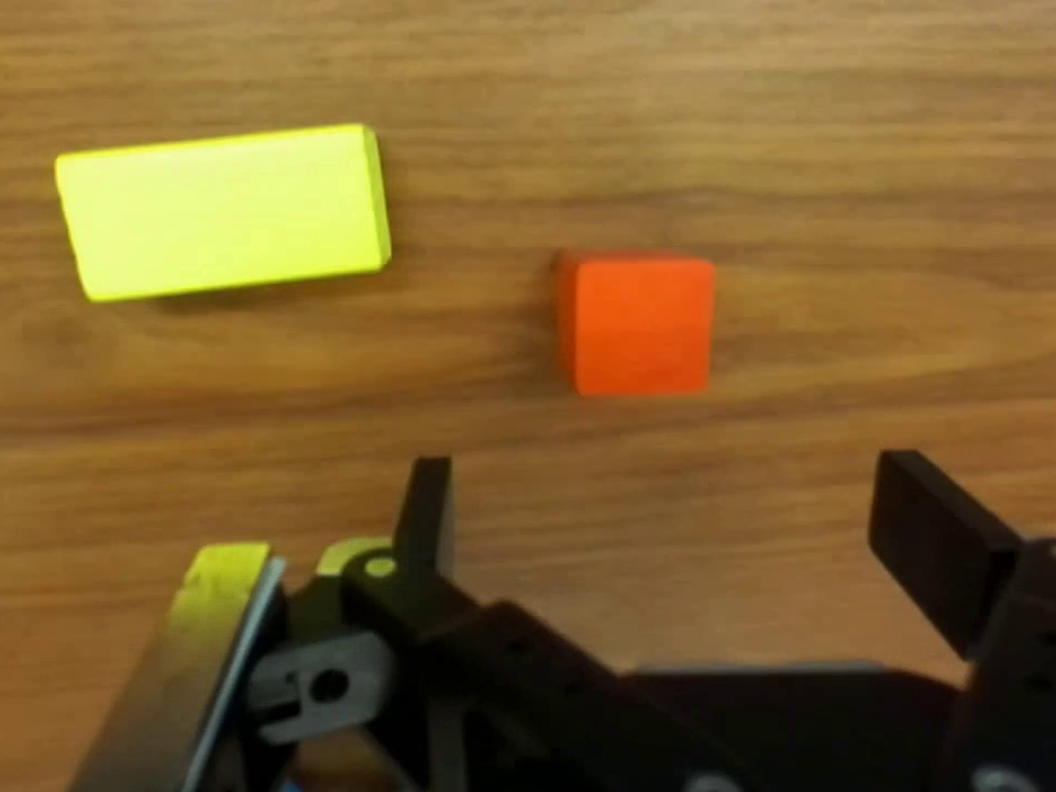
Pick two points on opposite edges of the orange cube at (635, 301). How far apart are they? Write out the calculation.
Actual size ≈ 3.0 cm
Opposite edges: (635, 252), (635, 393)
Size in the image = 393 - 252 = 141 px
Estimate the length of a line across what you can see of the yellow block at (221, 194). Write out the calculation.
Actual size ≈ 2.9 cm
Opposite edges: (215, 139), (231, 286)
Size in the image = sqrt((231 - 215)^2 + (286 - 139)^2) = 148 px
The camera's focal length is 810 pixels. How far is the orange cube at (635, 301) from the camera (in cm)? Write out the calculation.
Distance from the camera = focal length * actual size / size in the image = 810 * 3.0 / 141 = 17.2 cm
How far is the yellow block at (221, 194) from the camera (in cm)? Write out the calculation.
Distance from the camera = focal length * actual size / size in the image = 810 * 2.9 / 148 = 15.9 cm
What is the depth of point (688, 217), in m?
0.204
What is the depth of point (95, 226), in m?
0.161
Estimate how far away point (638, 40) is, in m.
0.191
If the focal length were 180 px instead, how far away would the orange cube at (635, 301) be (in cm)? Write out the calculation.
Distance from the camera = focal length * actual size / size in the image = 180 * 3.0 / 141 = 3.8 cm
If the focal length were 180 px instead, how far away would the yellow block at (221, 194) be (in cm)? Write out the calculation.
Distance from the camera = focal length * actual size / size in the image = 180 * 2.9 / 148 = 3.5 cm
